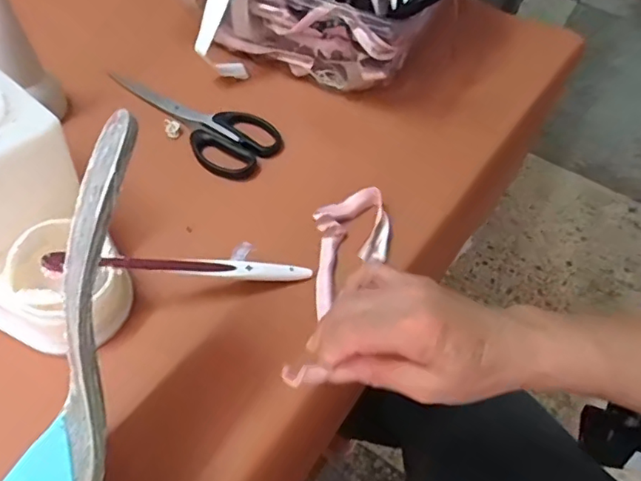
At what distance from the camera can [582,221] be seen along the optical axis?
5.102ft

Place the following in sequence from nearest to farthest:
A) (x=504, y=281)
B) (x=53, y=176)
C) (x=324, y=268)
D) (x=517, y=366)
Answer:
(x=517, y=366) < (x=53, y=176) < (x=324, y=268) < (x=504, y=281)

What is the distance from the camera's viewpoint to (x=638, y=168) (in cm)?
165.2

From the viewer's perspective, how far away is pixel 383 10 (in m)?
0.478

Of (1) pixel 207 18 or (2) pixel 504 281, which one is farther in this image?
(2) pixel 504 281

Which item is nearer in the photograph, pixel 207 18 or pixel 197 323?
pixel 197 323

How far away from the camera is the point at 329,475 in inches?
44.46

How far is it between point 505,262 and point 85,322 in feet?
4.385

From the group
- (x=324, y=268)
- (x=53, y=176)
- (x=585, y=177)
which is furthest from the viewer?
(x=585, y=177)

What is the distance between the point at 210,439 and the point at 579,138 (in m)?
1.632

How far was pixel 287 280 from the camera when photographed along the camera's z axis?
1.376 feet

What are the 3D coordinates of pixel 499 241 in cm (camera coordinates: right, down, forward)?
(45.7, 0.0, 149.2)

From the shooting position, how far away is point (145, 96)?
21.29 inches

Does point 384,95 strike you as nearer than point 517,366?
No

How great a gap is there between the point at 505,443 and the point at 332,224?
10.15 inches

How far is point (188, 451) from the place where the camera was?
358mm

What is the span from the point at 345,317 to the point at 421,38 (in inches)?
14.40

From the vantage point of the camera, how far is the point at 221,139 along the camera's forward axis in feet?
1.652

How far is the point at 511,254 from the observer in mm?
1477

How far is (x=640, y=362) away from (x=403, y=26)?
0.308 m

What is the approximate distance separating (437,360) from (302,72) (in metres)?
0.361

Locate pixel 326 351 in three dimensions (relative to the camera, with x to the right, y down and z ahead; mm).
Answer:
(3, 64, 330)

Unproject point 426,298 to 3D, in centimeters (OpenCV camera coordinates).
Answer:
(6.0, 3.3, 33.0)
